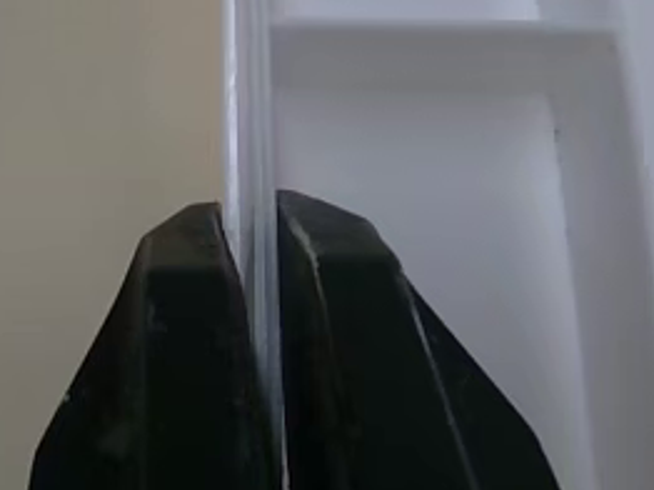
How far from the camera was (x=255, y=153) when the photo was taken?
0.107m

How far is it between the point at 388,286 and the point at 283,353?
0.011 meters

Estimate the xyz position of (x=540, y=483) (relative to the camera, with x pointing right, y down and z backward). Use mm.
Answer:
(13, 15, -69)

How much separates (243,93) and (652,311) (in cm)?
5.0

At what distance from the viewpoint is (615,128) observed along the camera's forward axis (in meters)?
0.120

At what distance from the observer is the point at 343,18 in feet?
0.382

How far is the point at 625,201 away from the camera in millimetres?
118

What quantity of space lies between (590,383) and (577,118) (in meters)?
0.030

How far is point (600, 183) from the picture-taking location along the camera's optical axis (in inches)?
4.64

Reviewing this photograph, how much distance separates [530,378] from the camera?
0.362ft

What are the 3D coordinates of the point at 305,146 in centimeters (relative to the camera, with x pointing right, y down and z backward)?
(-0.2, -1.1, -11.2)

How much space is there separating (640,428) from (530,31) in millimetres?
46

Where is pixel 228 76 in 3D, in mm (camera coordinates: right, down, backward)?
(-11, -19, -111)

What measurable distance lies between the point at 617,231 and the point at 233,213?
1.76 inches

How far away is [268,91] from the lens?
111 mm

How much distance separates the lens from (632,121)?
0.121m

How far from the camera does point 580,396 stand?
11.1cm

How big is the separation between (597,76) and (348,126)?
0.031m
